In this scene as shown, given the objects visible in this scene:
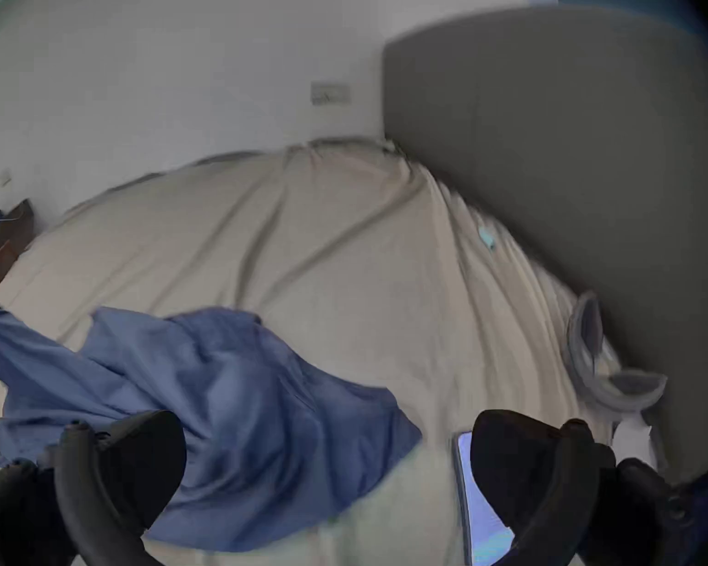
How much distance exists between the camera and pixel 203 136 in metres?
0.966

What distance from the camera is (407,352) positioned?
29.1cm

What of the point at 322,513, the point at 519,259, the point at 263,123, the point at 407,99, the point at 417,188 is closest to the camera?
the point at 322,513

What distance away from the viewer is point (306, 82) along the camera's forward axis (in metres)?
0.932

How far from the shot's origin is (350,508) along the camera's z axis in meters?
0.168

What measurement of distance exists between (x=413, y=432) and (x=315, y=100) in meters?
1.268

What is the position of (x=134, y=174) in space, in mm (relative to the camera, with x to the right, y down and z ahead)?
(-1112, -580, 944)

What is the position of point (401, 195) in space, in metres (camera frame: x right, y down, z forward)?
(0.118, -0.214, 0.612)

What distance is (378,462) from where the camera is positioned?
194mm

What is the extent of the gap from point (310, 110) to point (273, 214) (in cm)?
80.4

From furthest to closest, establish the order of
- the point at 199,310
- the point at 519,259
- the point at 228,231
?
the point at 228,231, the point at 519,259, the point at 199,310

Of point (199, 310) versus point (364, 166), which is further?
point (364, 166)

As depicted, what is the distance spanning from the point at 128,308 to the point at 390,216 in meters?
0.533

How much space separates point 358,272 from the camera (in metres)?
0.395

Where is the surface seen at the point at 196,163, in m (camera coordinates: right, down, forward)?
(-0.750, -0.596, 1.029)

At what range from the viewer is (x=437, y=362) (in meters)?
0.280

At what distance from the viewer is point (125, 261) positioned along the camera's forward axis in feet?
1.411

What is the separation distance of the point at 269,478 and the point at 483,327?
0.979ft

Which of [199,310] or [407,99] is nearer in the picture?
[199,310]

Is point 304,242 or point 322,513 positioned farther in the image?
point 304,242

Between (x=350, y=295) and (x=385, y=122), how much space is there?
104.2 centimetres

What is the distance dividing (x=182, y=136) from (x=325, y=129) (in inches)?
27.21

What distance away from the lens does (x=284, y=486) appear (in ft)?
0.548
